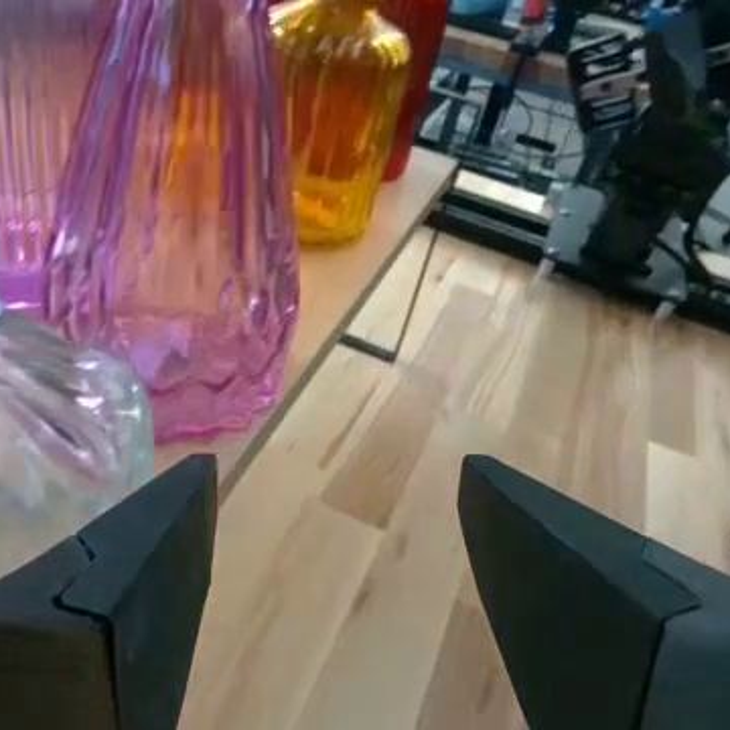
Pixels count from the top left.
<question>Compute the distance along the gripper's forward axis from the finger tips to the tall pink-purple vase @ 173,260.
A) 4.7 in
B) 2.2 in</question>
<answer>B</answer>
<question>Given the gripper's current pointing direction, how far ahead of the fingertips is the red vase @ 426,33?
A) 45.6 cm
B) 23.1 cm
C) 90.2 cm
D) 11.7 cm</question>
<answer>B</answer>
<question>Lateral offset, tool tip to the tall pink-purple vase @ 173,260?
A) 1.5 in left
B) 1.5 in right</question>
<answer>A</answer>
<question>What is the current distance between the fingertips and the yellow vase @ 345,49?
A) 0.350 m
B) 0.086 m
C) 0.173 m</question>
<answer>C</answer>
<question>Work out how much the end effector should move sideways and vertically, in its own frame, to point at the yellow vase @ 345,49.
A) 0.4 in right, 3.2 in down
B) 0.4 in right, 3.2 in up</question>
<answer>B</answer>
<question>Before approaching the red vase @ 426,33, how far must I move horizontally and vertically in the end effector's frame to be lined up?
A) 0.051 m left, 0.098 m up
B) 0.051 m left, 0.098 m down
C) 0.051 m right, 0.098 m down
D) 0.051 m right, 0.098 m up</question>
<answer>D</answer>
